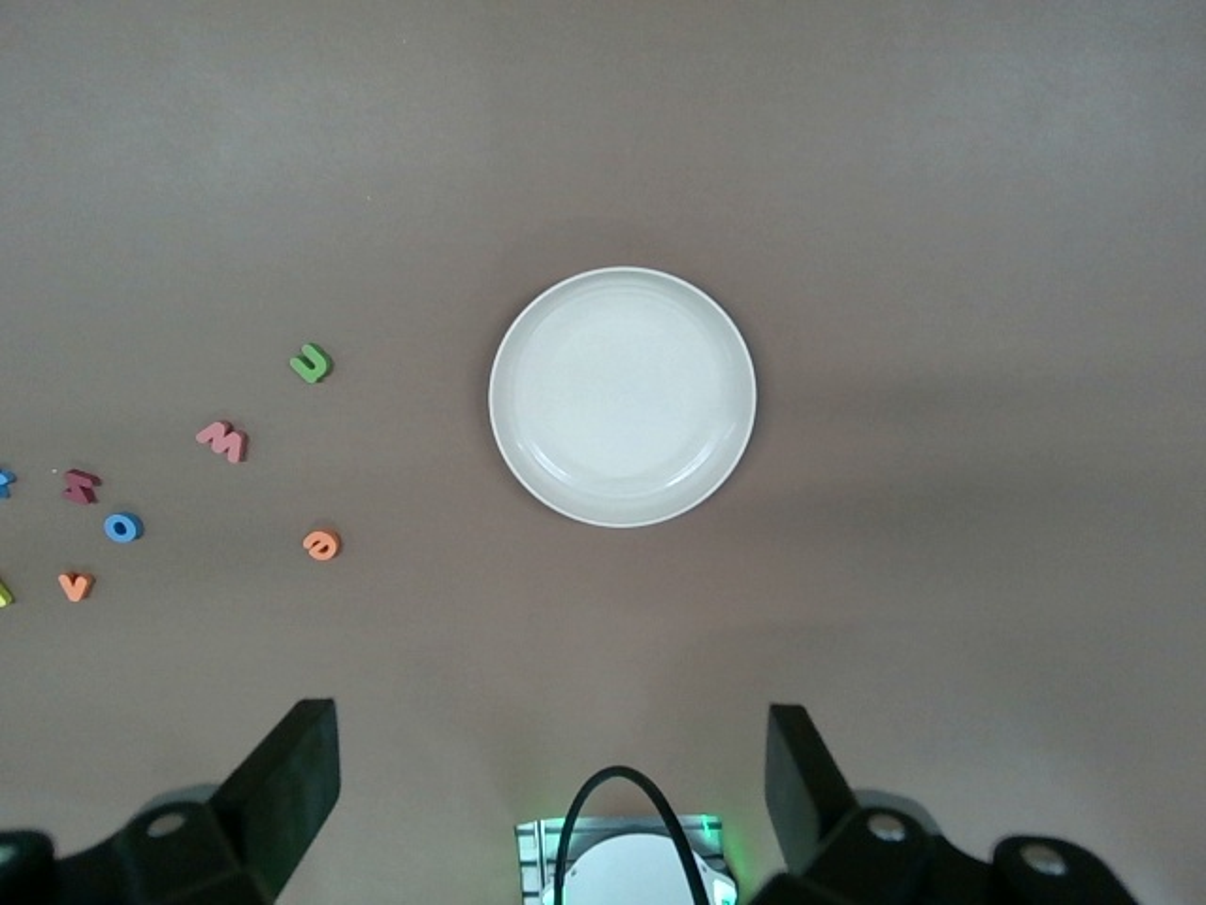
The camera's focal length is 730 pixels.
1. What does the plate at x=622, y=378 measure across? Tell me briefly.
The plate at x=622, y=378: about 19.7cm.
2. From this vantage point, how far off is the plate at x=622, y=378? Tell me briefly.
About 55.6cm from the camera.
